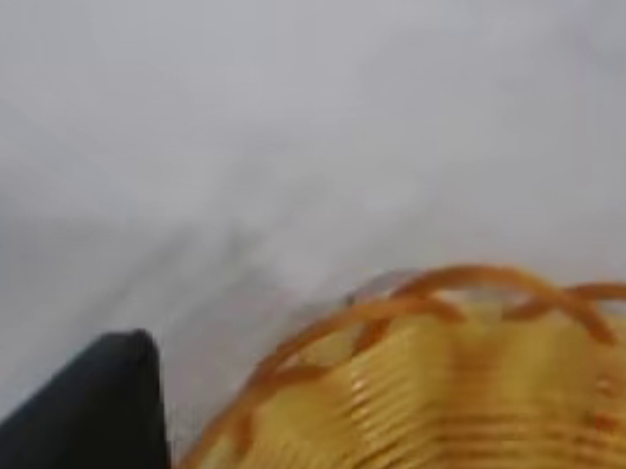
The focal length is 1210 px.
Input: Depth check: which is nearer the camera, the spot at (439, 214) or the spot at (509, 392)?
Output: the spot at (509, 392)
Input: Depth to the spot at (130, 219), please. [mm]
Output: about 255 mm
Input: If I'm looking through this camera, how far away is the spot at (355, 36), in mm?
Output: about 262 mm
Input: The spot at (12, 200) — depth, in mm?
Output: about 254 mm
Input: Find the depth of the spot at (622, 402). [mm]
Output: about 214 mm
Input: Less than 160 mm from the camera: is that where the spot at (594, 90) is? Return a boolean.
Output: false
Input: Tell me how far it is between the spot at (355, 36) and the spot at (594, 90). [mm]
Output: about 54 mm
